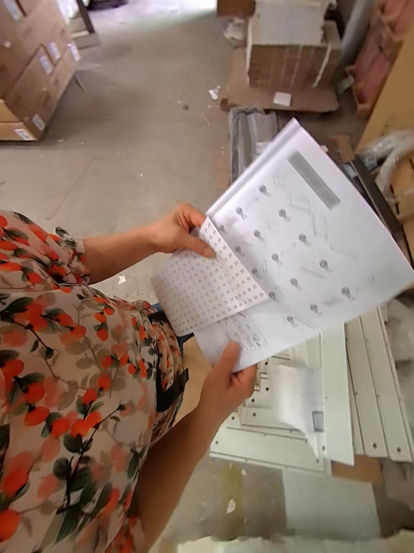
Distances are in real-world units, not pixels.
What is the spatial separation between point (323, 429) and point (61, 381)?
0.858 meters

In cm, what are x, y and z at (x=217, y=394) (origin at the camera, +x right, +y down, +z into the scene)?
(1.5, 16.6, 25.7)

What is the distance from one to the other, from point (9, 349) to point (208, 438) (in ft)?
0.877

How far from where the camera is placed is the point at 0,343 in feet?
0.454

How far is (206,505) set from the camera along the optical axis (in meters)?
1.022

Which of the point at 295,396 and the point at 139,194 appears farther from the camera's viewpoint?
the point at 139,194

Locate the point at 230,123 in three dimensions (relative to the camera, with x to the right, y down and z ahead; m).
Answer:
(0.207, -1.338, 1.600)

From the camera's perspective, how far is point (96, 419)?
181mm

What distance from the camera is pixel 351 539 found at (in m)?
0.913

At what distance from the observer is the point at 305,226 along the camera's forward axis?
21.5 centimetres

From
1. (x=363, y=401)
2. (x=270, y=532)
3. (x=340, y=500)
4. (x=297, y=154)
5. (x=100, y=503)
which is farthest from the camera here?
(x=340, y=500)

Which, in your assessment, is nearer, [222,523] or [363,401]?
[363,401]

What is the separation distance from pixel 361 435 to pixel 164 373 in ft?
2.549

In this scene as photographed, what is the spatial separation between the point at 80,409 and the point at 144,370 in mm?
87

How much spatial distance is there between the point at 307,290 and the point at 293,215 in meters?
0.093

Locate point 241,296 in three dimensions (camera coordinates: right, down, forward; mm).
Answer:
(46, 27, 245)

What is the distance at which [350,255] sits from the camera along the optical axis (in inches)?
7.87

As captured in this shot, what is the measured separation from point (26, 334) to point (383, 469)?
5.770 ft

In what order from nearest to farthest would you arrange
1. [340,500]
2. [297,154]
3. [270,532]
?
[297,154]
[270,532]
[340,500]

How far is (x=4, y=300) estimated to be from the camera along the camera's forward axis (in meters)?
0.148

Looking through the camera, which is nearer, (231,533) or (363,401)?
(363,401)

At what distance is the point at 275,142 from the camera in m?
0.213

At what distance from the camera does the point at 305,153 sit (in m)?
0.200
